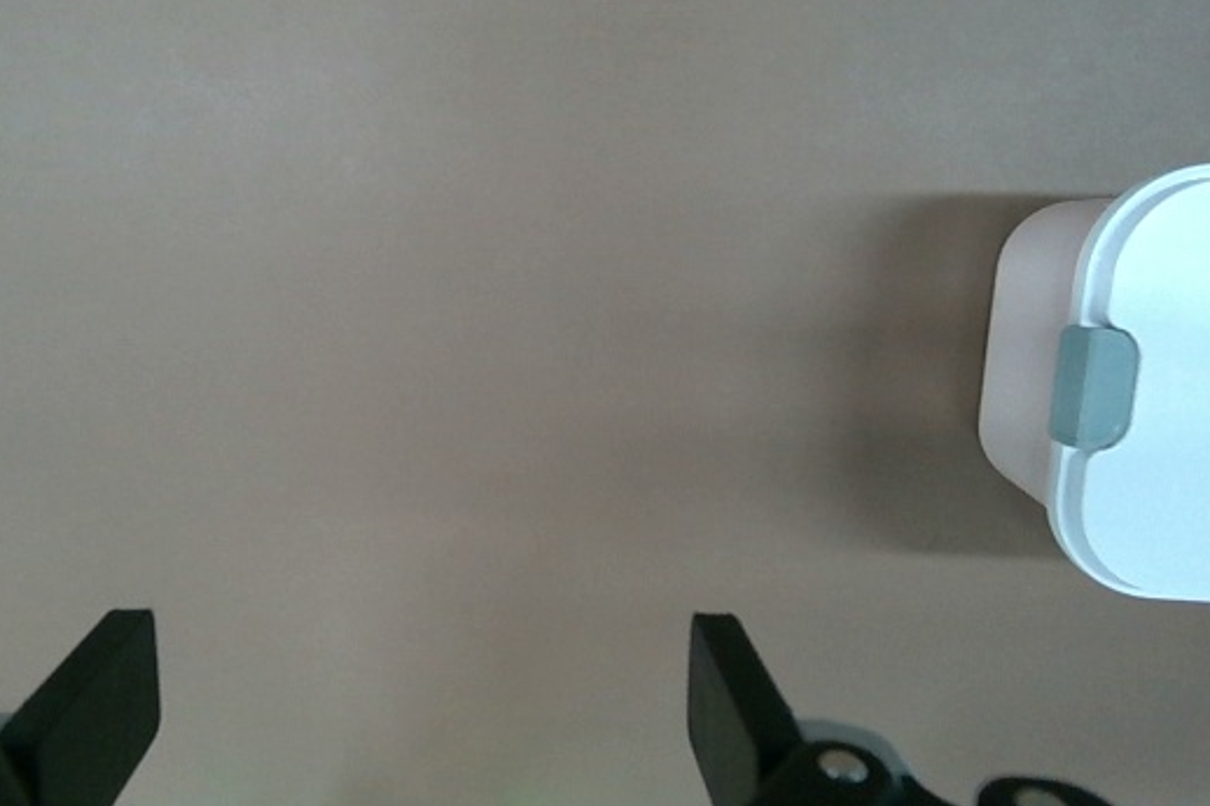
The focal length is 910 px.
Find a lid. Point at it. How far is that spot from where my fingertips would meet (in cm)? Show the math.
Where the fingertips would meet: pixel (422, 663), depth ≈ 16.4 cm
Lid: pixel (1134, 426), depth ≈ 47.9 cm
Forward = object depth − fingertip depth = 47.9 − 16.4 = 31.5 cm
Right of the fingertips ≈ 36.0 cm
Down from the fingertips ≈ -0.6 cm
Distance = √(forward² + right² + down²) = √(31.5² + 36.0² + (-0.6)²) = 47.8 cm
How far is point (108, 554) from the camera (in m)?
0.670
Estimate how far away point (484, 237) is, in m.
0.628
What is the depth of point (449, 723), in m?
0.683
